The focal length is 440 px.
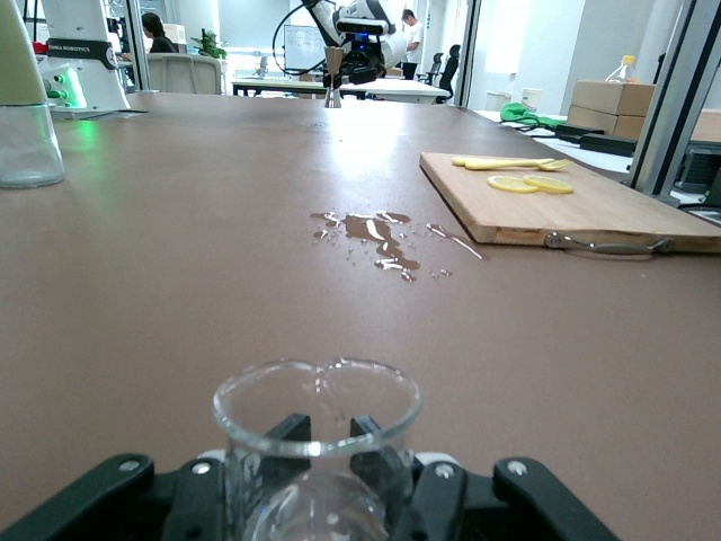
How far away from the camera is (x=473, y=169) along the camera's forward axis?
0.572 metres

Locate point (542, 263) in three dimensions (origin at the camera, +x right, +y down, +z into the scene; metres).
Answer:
(0.146, -0.008, 0.354)

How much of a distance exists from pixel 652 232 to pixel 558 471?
11.86 inches

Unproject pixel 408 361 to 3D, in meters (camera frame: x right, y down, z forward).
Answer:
(0.024, 0.046, 0.228)

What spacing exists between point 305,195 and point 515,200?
226mm

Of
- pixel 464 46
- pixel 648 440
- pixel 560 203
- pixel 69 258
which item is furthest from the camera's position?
pixel 464 46

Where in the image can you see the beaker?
[316, 434]

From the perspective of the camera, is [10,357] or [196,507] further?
[10,357]

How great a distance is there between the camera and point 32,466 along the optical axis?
6.28 inches

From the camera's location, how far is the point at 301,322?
0.256m

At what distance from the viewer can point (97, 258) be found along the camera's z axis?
319 millimetres

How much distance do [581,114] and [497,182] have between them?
0.827 meters

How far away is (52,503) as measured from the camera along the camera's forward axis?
3.51 inches

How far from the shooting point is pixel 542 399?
0.207 metres

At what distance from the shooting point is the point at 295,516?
115 millimetres

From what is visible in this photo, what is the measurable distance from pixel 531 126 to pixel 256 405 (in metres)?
1.224

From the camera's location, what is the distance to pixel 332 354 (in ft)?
0.755

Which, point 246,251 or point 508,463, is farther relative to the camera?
point 246,251
